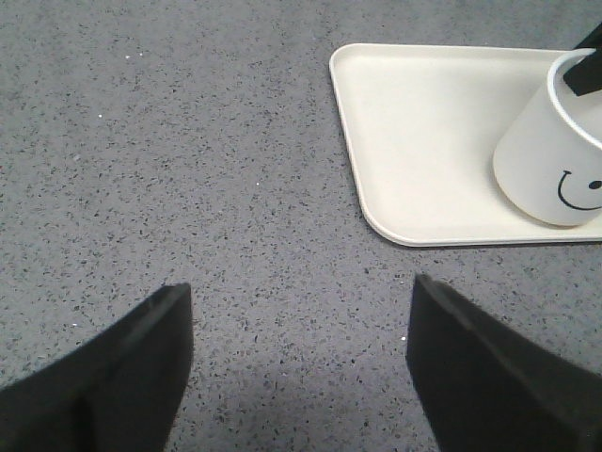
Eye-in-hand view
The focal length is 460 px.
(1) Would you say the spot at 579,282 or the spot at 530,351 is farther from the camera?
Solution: Of the spot at 579,282 and the spot at 530,351, the more distant from the viewpoint is the spot at 579,282.
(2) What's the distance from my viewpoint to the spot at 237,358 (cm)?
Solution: From the viewpoint of this photo, the spot at 237,358 is 26.0 centimeters away.
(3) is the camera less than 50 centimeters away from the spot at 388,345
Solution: Yes
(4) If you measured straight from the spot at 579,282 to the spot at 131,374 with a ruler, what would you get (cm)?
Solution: Straight-line distance, the spot at 579,282 to the spot at 131,374: 32.3 centimeters.
